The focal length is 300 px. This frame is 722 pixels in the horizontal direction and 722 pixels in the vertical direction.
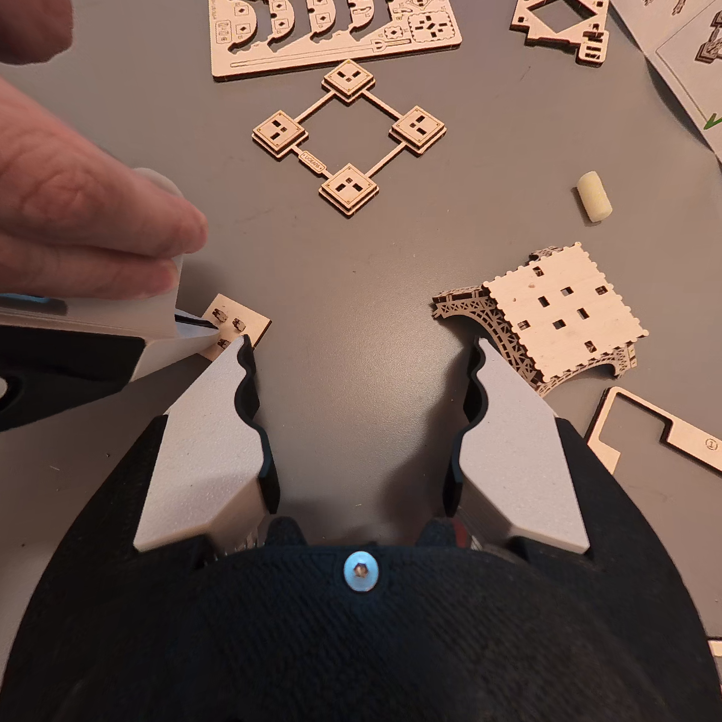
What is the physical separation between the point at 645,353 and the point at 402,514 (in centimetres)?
14.0

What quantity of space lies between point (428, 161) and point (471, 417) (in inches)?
6.13

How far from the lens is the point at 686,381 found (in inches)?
5.61

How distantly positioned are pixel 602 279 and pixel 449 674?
0.468 ft

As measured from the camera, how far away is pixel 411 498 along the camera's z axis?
5.23 inches

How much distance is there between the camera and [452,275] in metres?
0.160

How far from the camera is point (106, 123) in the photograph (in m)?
0.192

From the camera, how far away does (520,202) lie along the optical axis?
6.70 inches

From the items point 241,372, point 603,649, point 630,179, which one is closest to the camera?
point 603,649

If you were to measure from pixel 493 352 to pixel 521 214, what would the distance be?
0.103 metres

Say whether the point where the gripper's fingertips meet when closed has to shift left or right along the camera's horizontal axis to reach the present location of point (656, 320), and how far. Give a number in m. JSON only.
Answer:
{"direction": "right", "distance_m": 0.147}

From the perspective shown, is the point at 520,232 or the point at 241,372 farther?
the point at 520,232

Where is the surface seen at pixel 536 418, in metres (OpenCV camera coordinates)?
(0.049, 0.016, 0.085)

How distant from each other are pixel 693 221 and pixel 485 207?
11.1cm

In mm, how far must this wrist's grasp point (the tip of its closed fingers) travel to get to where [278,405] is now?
54

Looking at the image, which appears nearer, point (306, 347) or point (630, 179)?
point (306, 347)

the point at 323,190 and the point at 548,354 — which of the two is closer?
the point at 548,354

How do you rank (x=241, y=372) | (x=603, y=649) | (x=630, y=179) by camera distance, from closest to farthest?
(x=603, y=649) < (x=241, y=372) < (x=630, y=179)

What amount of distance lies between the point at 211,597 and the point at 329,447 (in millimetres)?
93

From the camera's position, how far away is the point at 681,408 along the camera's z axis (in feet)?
0.458

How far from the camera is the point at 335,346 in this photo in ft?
0.496

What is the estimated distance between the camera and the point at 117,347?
0.080 m

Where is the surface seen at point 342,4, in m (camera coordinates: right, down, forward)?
(-0.013, -0.253, 0.215)

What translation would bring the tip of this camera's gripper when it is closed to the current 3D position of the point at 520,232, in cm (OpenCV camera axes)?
(8.7, -5.5, 1.3)

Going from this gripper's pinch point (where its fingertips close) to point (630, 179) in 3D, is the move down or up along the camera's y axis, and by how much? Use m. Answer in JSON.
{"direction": "up", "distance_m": 0.089}

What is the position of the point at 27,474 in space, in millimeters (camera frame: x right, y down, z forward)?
(-152, 52, 138)

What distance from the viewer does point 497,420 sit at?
84mm
